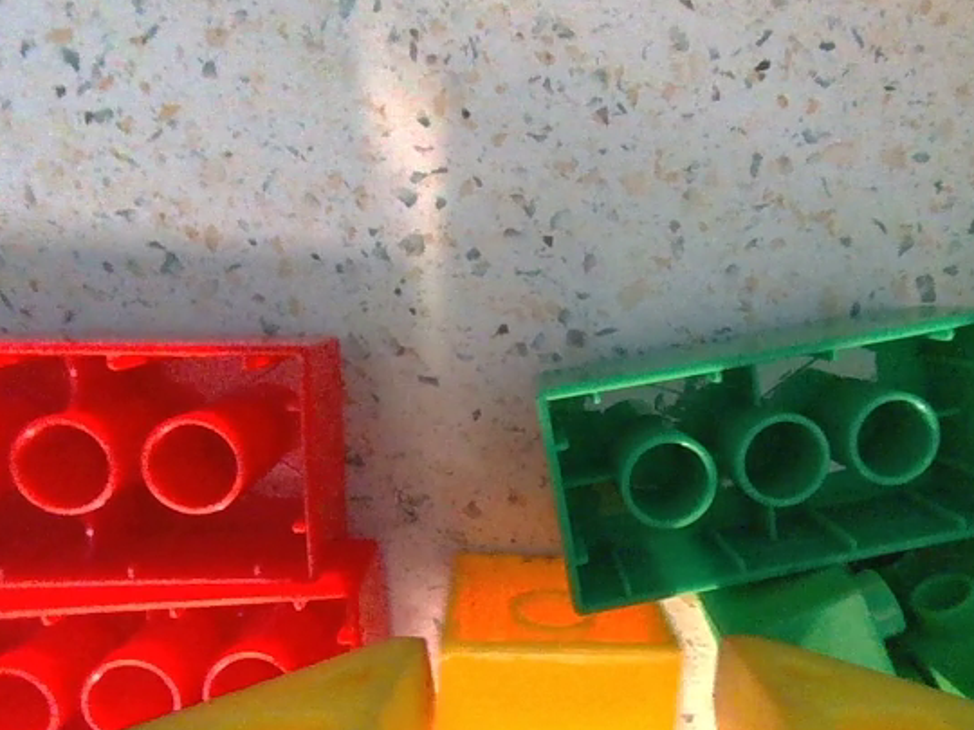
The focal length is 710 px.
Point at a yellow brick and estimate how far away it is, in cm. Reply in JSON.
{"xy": [551, 691], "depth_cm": 9.0}
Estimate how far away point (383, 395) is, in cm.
11.2
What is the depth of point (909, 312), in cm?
10.6
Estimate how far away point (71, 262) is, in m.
0.105
